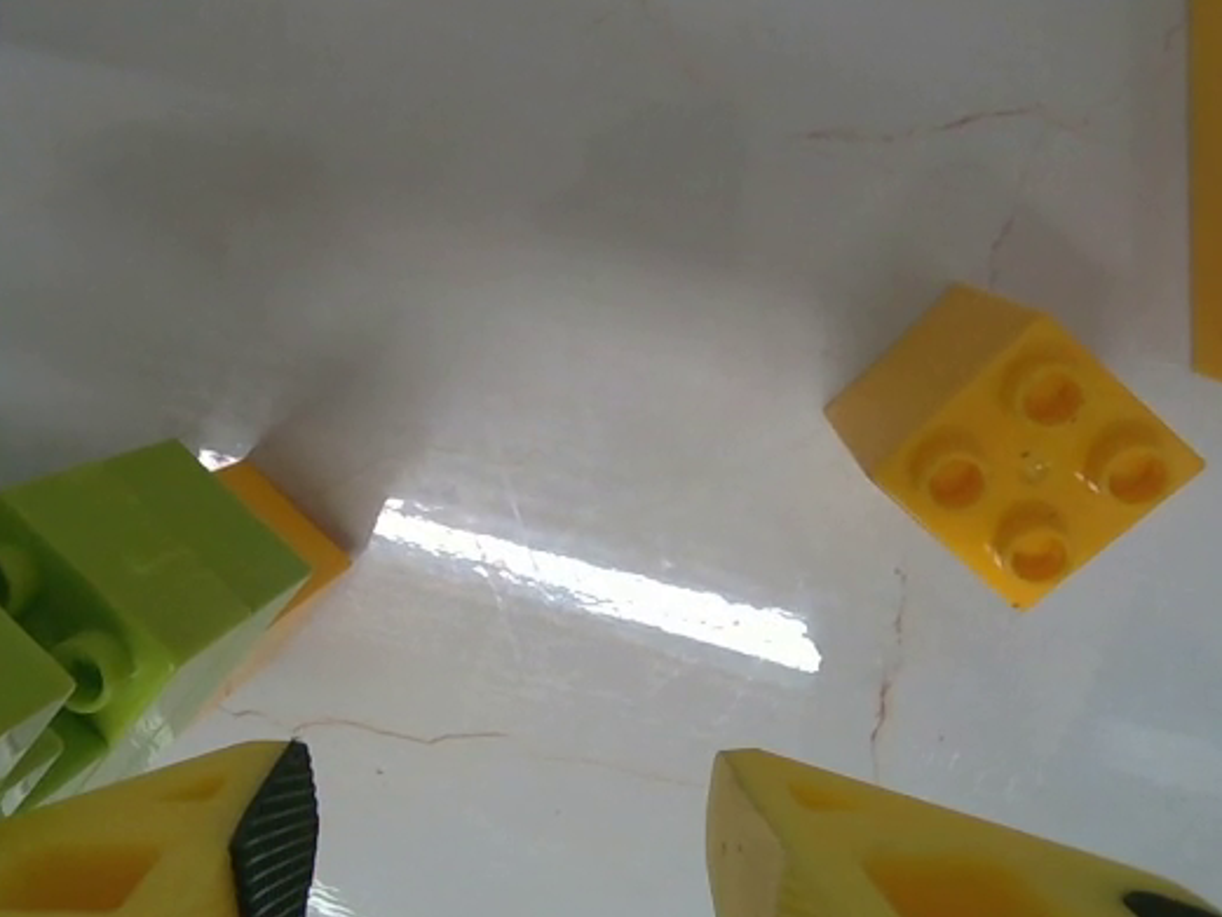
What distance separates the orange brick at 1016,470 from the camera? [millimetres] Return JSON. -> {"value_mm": 127}
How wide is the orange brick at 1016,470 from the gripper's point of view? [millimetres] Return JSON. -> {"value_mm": 31}
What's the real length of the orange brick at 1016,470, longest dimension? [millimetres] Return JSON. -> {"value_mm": 46}
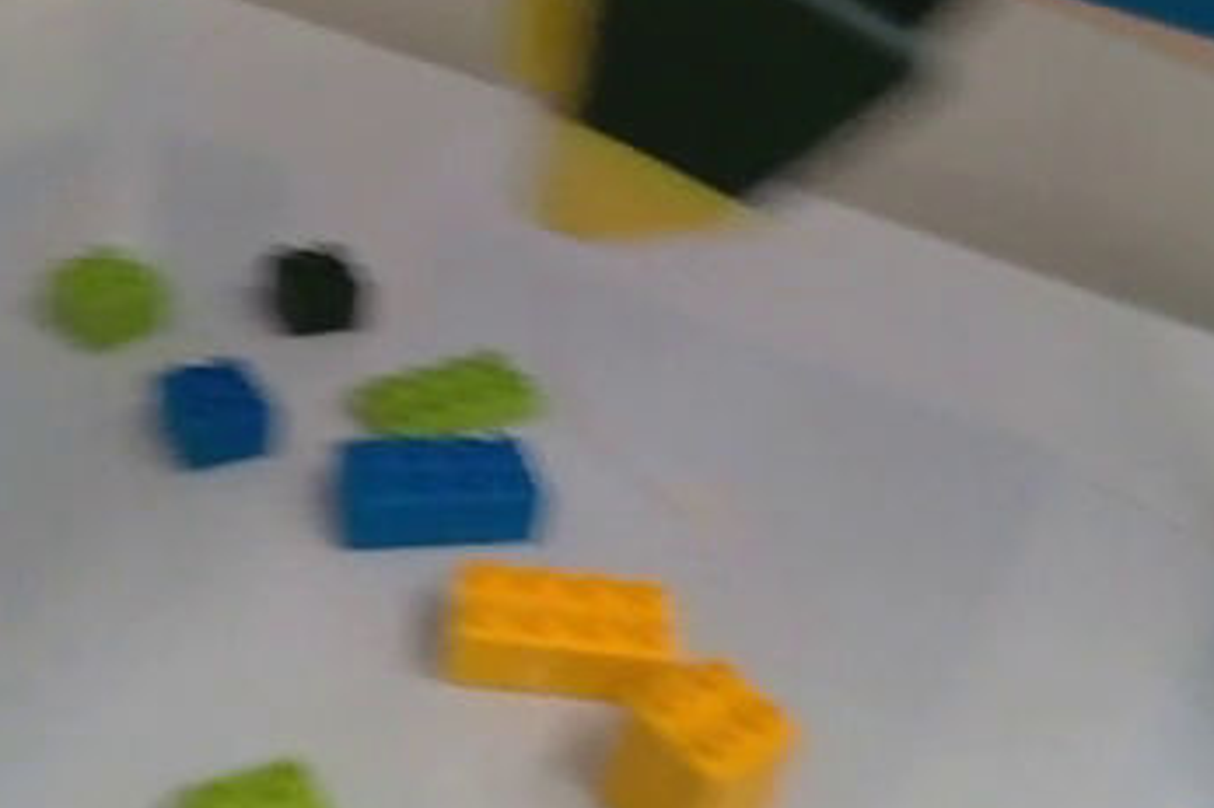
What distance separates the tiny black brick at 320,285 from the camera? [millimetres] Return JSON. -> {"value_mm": 513}
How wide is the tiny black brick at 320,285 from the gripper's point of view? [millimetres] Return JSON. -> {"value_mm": 40}
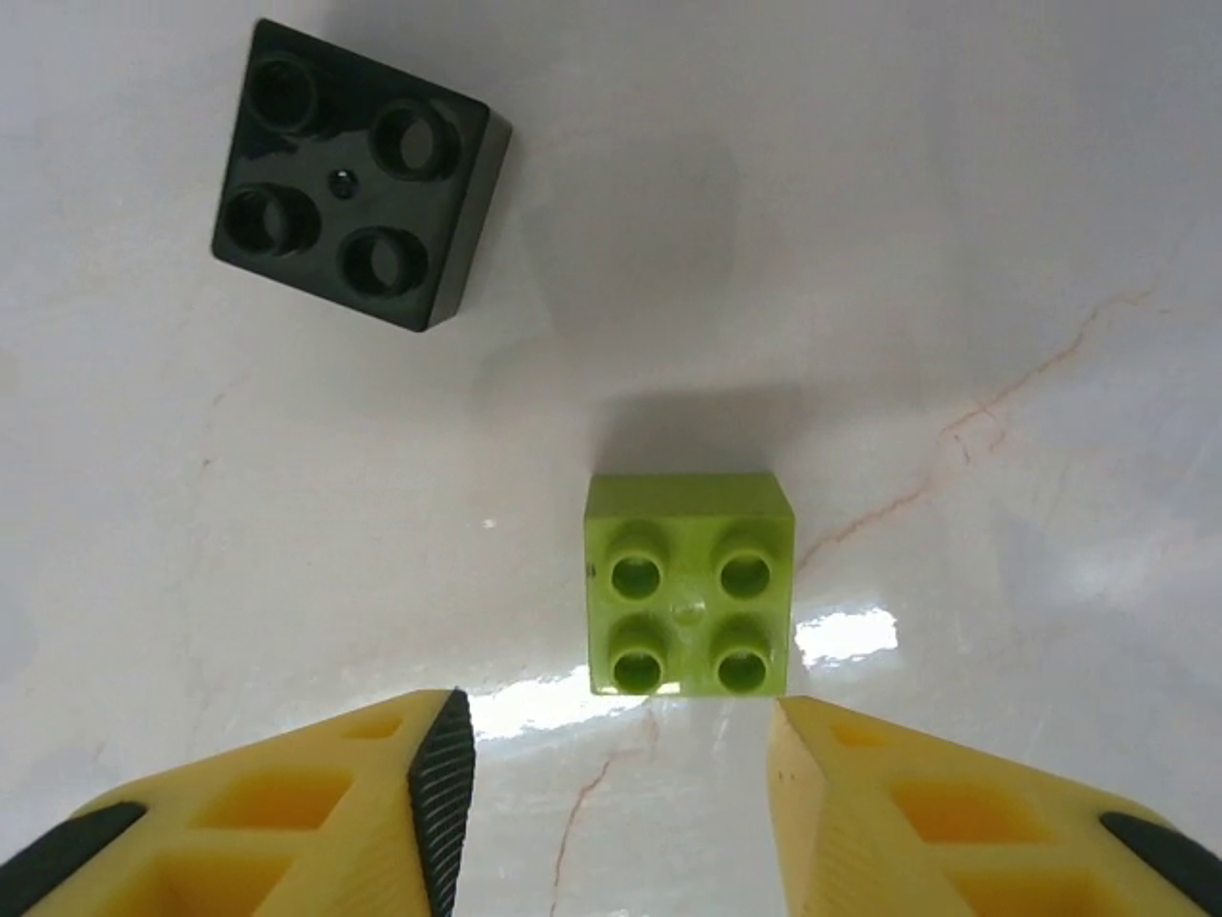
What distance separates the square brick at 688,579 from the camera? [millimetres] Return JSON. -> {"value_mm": 114}
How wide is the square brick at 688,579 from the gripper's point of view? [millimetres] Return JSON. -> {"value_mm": 31}
